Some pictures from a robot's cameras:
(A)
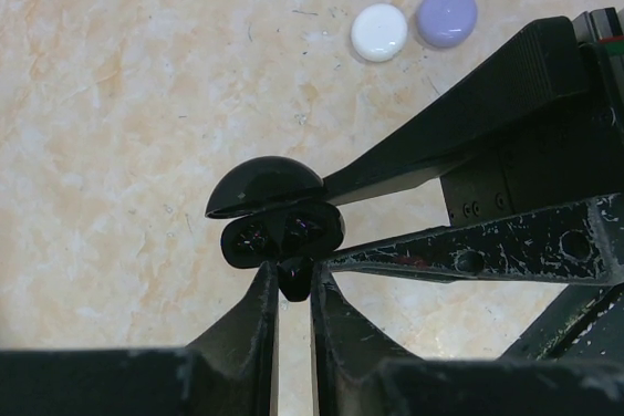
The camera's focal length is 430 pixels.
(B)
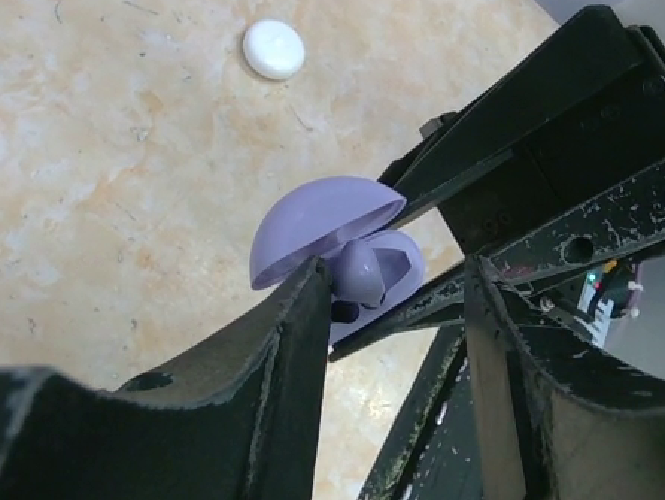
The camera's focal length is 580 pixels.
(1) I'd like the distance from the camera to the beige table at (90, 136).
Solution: 0.379 m
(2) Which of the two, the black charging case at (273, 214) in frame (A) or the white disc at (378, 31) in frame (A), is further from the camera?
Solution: The white disc
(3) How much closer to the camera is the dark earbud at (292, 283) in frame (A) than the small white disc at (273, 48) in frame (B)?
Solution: 0.305 m
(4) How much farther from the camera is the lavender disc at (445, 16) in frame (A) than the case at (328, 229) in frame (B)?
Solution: 0.218 m
